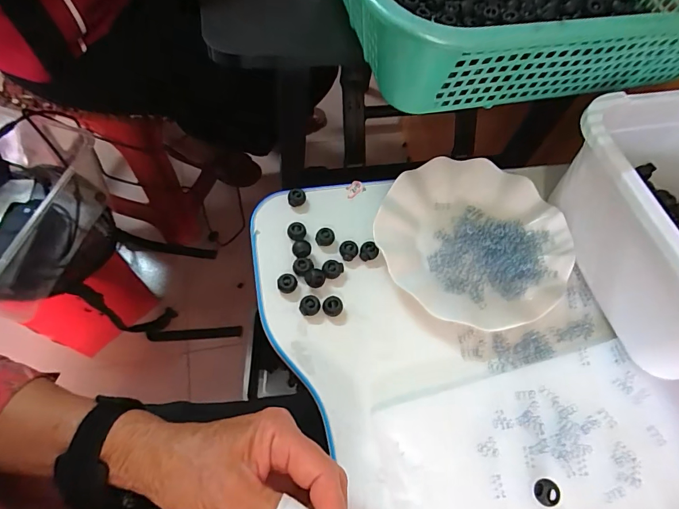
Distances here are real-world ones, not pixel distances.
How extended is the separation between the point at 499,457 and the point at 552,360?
0.101m

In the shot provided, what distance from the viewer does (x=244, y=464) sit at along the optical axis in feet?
0.787

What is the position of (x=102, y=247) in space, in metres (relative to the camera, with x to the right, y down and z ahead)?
(-0.423, -0.013, 0.737)

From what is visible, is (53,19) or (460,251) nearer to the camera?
(460,251)

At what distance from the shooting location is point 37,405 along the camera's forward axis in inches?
10.91

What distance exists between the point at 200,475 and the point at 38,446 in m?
0.116

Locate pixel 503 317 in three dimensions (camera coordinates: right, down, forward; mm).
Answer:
(146, 56, 361)

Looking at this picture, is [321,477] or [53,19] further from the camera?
[53,19]

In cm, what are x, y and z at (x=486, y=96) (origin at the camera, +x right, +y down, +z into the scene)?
(12.5, -13.4, 34.2)

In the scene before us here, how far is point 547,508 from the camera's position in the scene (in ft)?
0.998

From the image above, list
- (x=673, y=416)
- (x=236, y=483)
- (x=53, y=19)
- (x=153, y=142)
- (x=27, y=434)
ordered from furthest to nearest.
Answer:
(x=153, y=142) → (x=53, y=19) → (x=673, y=416) → (x=27, y=434) → (x=236, y=483)

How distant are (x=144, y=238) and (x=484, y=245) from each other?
3.031 feet

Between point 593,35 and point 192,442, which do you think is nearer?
point 192,442

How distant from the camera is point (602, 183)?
13.88 inches

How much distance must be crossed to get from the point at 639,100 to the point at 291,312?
37.4 centimetres

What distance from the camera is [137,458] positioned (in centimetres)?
24.8

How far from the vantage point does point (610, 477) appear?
0.319 meters

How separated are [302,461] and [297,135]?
1.144 metres

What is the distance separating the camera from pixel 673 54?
34.7 centimetres

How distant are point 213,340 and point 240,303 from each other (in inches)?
4.36

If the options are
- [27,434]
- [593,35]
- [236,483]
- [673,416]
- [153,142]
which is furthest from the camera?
[153,142]

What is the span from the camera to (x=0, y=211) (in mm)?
716

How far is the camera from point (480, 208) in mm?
430
